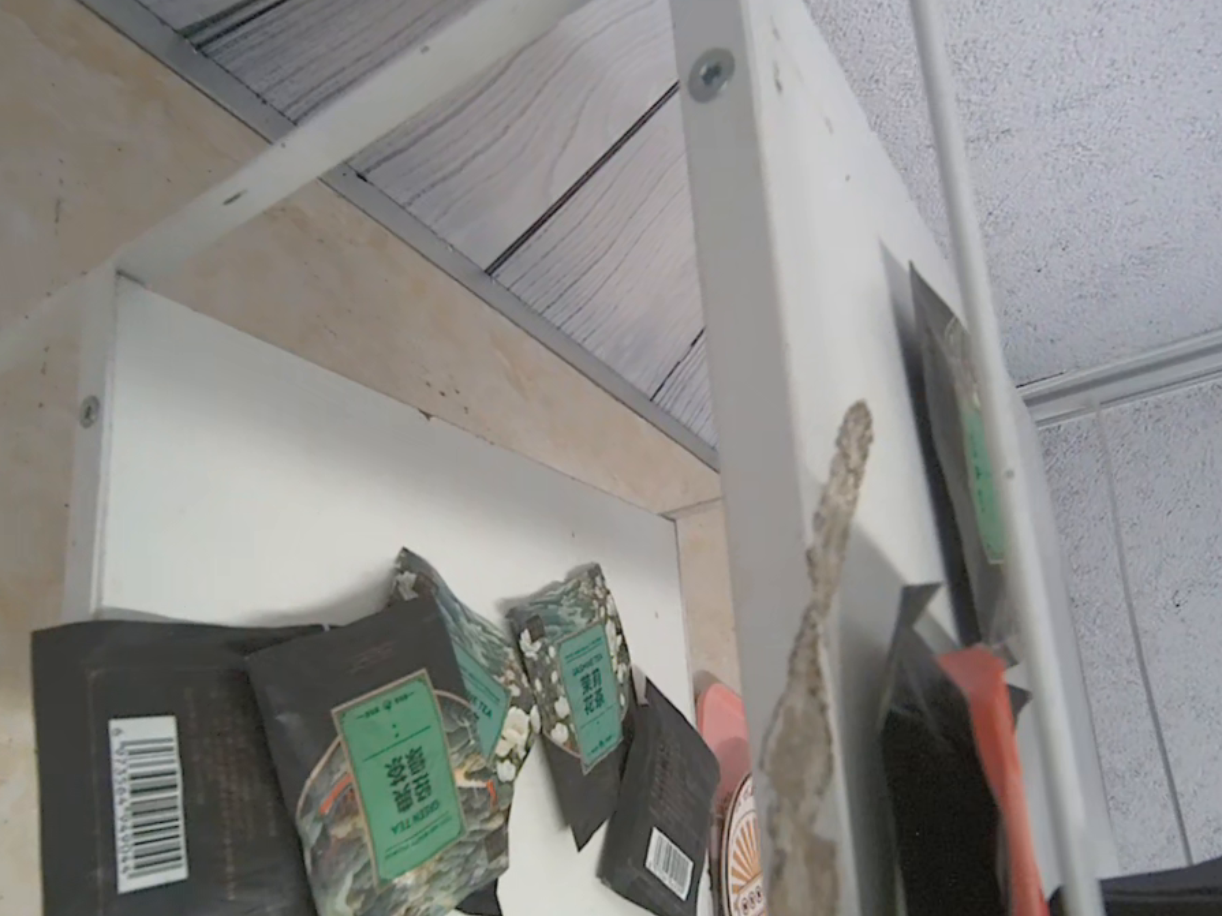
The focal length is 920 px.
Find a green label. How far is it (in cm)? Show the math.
Pixel: (389, 725)
Endpoints: (380, 689), (428, 860)
Apparent size = sqrt((428 - 380)^2 + (860 - 689)^2) = 178 px
Real size ≈ 4.9 cm
Depth = focal length * real size / apparent size = 920 * 4.9 / 178 = 25.3 cm
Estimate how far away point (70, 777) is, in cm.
19.7
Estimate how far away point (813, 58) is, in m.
0.165
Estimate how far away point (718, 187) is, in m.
0.133
